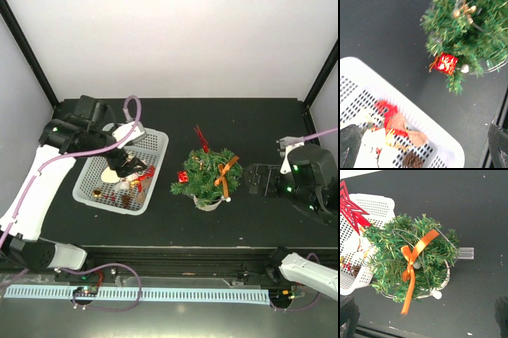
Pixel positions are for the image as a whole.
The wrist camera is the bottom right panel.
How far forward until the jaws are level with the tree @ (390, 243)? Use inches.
About 5.2 inches.
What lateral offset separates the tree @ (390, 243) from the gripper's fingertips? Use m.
0.053 meters to the left.
